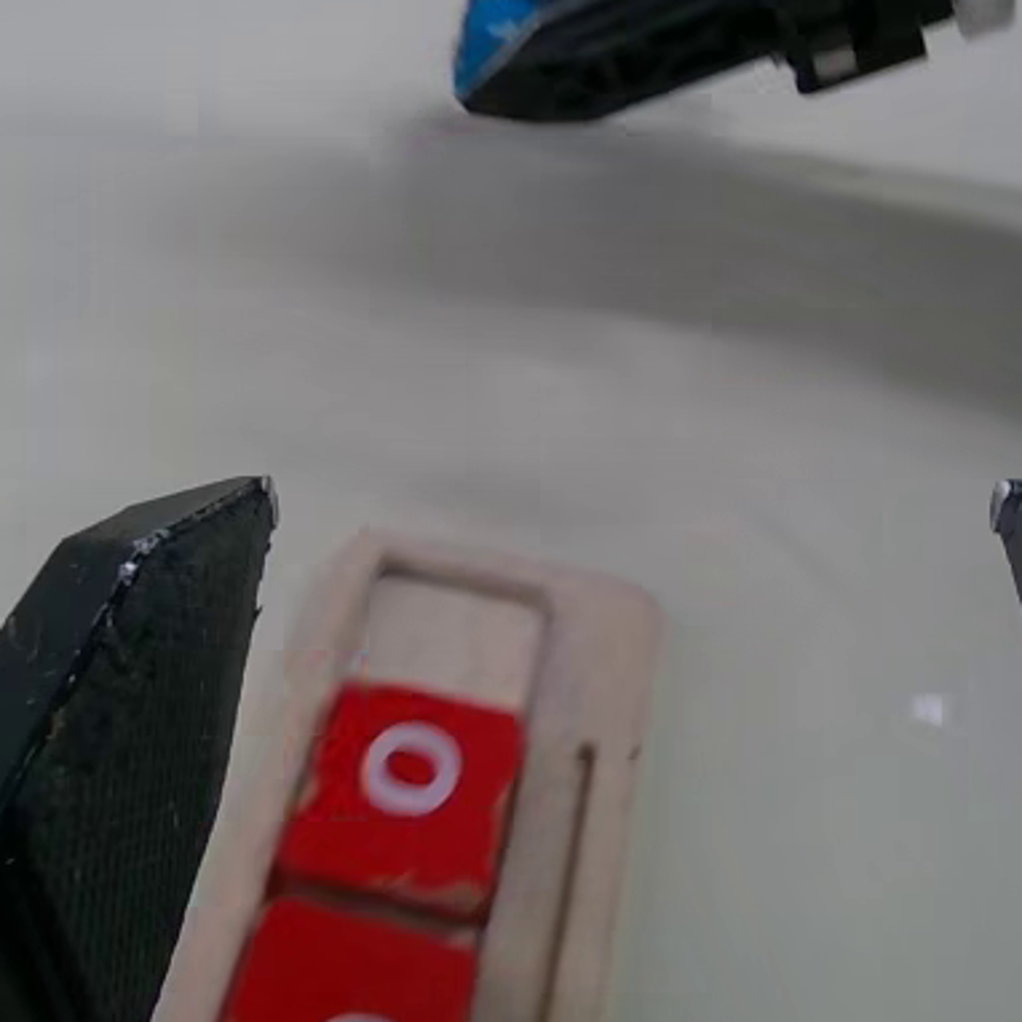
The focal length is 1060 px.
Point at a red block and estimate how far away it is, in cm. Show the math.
Position in the image: (399, 817)
Endpoints: (380, 894), (426, 693)
Size in the image = √((426 - 380)² + (894 - 693)²) = 206 px
True size ≈ 3.1 cm
Depth = focal length × true size / size in the image = 1060 × 3.1 / 206 = 16.0 cm
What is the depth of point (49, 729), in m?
0.061
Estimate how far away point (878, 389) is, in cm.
23.1
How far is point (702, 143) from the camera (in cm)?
27.7
